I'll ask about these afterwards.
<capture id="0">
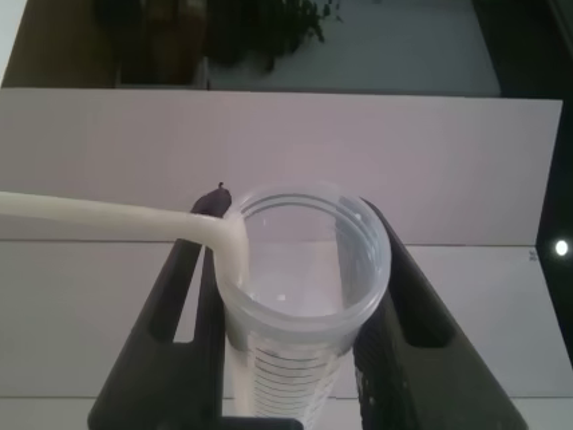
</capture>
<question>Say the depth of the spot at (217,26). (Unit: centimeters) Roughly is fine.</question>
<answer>The distance from the camera to the spot at (217,26) is 373 cm.</answer>
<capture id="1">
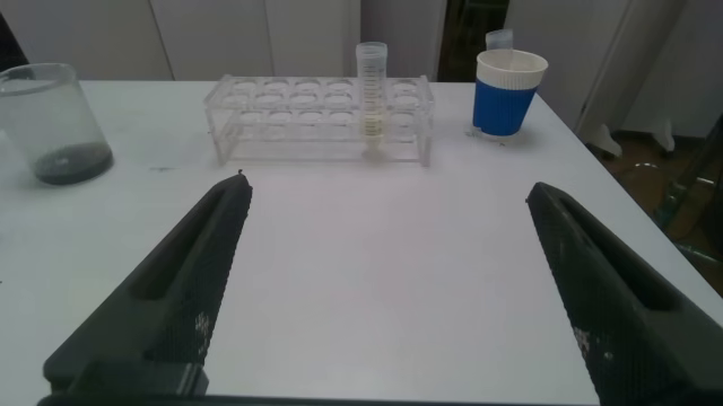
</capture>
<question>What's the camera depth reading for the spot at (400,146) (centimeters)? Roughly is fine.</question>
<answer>The camera sees the spot at (400,146) at a depth of 43 cm.</answer>
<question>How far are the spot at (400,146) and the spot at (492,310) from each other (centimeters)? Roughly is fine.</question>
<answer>distance from the spot at (400,146) to the spot at (492,310) is roughly 22 cm</answer>
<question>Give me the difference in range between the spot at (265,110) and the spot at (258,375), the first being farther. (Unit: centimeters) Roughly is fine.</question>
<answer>The spot at (265,110) is farther from the camera than the spot at (258,375) by 16 cm.</answer>
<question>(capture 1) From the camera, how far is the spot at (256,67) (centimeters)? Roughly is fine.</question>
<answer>From where the picture was taken, the spot at (256,67) is about 136 cm away.</answer>
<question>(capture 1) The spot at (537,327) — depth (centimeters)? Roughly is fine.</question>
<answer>The camera is separated from the spot at (537,327) by 26 cm.</answer>
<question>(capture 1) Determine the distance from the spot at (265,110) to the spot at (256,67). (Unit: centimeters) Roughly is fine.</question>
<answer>The actual distance between the spot at (265,110) and the spot at (256,67) is close to 109 cm.</answer>
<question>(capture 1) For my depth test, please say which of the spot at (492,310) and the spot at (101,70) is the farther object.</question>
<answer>Of the two, the spot at (492,310) and the spot at (101,70), the farther is the spot at (101,70).</answer>
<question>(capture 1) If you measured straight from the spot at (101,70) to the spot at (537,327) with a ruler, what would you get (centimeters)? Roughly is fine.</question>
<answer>The straight-line distance between the spot at (101,70) and the spot at (537,327) is 156 cm.</answer>
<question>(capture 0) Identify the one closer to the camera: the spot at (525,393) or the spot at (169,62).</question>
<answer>Comparing the spot at (525,393) and the spot at (169,62), the smaller distance from the camera belongs to the spot at (525,393).</answer>
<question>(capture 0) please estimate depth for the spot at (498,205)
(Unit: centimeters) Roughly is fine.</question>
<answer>In camera coordinates, the spot at (498,205) has a depth of 127 cm.</answer>
